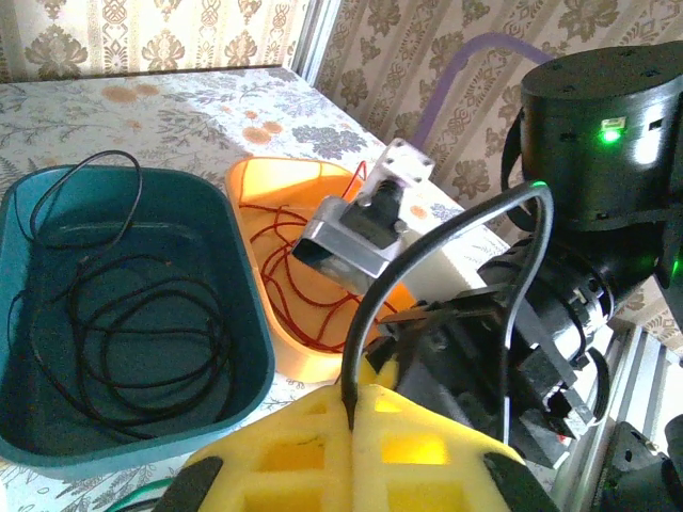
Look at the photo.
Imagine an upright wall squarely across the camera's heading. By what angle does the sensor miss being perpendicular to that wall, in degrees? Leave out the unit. 48
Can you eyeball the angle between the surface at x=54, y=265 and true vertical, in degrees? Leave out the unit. 87
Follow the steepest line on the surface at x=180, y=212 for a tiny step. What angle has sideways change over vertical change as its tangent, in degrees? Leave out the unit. 7
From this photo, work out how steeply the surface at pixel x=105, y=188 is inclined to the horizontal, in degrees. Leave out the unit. 82
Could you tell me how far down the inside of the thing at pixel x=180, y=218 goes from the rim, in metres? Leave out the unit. 0.06
